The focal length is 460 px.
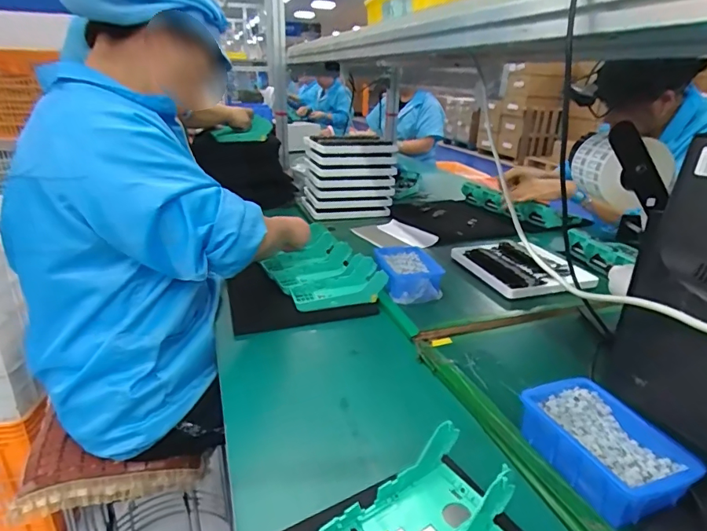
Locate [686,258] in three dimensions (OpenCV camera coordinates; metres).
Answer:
(0.314, -0.007, 0.433)

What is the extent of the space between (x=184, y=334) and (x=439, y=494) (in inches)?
18.84

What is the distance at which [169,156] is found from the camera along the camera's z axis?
0.654 metres

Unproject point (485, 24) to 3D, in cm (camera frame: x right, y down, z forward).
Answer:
(15.5, -28.4, 54.1)

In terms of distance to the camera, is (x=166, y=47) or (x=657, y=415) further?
(x=166, y=47)

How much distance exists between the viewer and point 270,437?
30.64 inches

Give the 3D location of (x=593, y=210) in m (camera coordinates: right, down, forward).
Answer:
(0.632, -0.144, 1.208)

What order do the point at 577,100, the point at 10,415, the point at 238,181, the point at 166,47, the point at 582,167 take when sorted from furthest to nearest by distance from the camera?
the point at 238,181
the point at 577,100
the point at 10,415
the point at 166,47
the point at 582,167

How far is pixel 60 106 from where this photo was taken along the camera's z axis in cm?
65.0

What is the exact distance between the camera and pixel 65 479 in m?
0.739

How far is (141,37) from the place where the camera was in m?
0.681

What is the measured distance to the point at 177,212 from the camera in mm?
646

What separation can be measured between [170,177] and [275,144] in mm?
770

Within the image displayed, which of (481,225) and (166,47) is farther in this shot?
(481,225)

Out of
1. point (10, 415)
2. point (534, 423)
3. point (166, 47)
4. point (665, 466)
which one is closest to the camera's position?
point (665, 466)

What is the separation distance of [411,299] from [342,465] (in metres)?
0.304

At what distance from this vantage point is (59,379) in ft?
2.319

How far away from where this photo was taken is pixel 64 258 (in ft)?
2.133

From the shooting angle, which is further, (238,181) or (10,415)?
(238,181)

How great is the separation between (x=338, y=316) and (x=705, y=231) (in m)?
0.546

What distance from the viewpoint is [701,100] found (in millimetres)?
1163

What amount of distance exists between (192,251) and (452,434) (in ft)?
1.444

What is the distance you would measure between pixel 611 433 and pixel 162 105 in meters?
0.747
